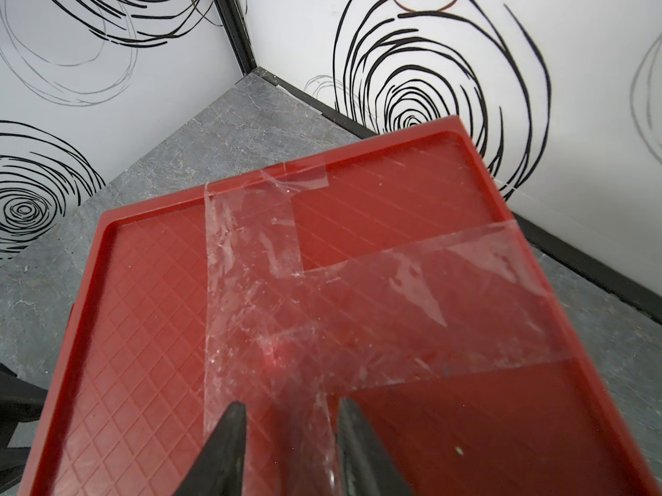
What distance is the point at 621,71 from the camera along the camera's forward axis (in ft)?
0.852

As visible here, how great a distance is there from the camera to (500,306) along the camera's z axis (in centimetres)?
10.7

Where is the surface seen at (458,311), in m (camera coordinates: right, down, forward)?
(0.043, 0.021, 0.108)

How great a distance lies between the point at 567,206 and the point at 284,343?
0.372 meters

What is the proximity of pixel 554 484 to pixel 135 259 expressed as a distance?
0.179 meters

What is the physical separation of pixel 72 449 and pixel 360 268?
0.438ft

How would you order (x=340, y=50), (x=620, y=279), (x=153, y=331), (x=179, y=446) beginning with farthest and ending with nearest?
(x=340, y=50), (x=620, y=279), (x=153, y=331), (x=179, y=446)

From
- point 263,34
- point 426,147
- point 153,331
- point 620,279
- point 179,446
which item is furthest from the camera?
point 263,34

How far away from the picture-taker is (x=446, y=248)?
117 mm

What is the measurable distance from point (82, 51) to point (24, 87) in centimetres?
10.9

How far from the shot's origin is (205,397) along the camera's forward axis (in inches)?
4.09

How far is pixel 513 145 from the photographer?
0.354 metres

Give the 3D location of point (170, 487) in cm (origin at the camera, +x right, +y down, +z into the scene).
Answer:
(-5.5, 7.6, 9.2)

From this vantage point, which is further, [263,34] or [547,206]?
[263,34]

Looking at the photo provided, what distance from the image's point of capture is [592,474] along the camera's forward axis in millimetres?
89

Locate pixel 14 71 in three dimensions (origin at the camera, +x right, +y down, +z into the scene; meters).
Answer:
(-0.504, -0.263, 0.398)

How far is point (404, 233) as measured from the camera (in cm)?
12.4

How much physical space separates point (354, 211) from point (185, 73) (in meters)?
0.635

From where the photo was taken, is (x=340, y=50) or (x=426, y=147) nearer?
(x=426, y=147)

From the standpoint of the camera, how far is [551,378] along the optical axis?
99mm

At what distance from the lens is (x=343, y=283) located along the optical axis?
117mm

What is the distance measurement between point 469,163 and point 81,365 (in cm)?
19.3

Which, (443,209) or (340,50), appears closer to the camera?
(443,209)
